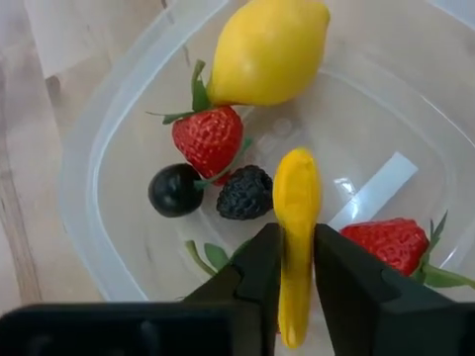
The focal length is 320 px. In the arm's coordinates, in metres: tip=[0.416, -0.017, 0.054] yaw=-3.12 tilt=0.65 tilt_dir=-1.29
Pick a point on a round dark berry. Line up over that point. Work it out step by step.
Round dark berry: pixel (243, 201)
Spot straight below the gripper: (297, 235)
Error right in the picture ≈ -0.027 m
Error up in the picture ≈ 0.019 m
Picture right, in the arm's axes = (cos(yaw), sin(yaw)) = (cos(-3.12), sin(-3.12)) = (-1.000, -0.022)
Picture up, in the arm's axes = (-sin(yaw), cos(yaw)) = (0.022, -1.000)
Move = error right · picture right + error up · picture up = -0.027 · (-1.000, -0.022) + 0.019 · (0.022, -1.000) = (0.027, -0.018) m
New position = tip + move = (0.416, -0.017) + (0.027, -0.018) = (0.443, -0.035) m
Length of the move = √(0.027² + (-0.018)²) = 0.032 m
Lined up to begin with (within 0.02 m)? 0.032 ≥ 0.02, so no
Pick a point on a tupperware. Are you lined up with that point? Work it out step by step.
Tupperware: pixel (444, 93)
Spot straight below the gripper: (297, 235)
Error right in the picture ≈ 0.077 m
Error up in the picture ≈ 0.082 m
Picture right, in the arm's axes = (cos(yaw), sin(yaw)) = (cos(-3.12), sin(-3.12)) = (-1.000, -0.022)
Picture up, in the arm's axes = (-sin(yaw), cos(yaw)) = (0.022, -1.000)
Move = error right · picture right + error up · picture up = 0.077 · (-1.000, -0.022) + 0.082 · (0.022, -1.000) = (-0.075, -0.084) m
New position = tip + move = (0.416, -0.017) + (-0.075, -0.084) = (0.341, -0.101) m
Length of the move = √((-0.075)² + (-0.084)²) = 0.113 m
Lined up (within 0.02 m)? 0.113 ≥ 0.02, so no
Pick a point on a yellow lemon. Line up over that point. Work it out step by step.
Yellow lemon: pixel (270, 44)
Spot straight below the gripper: (297, 235)
Error right in the picture ≈ -0.010 m
Error up in the picture ≈ 0.084 m
Picture right, in the arm's axes = (cos(yaw), sin(yaw)) = (cos(-3.12), sin(-3.12)) = (-1.000, -0.022)
Picture up, in the arm's axes = (-sin(yaw), cos(yaw)) = (0.022, -1.000)
Move = error right · picture right + error up · picture up = -0.010 · (-1.000, -0.022) + 0.084 · (0.022, -1.000) = (0.012, -0.084) m
New position = tip + move = (0.416, -0.017) + (0.012, -0.084) = (0.428, -0.101) m
Length of the move = √(0.012² + (-0.084)²) = 0.085 m
Lined up to begin with (within 0.02 m)? 0.085 ≥ 0.02, so no
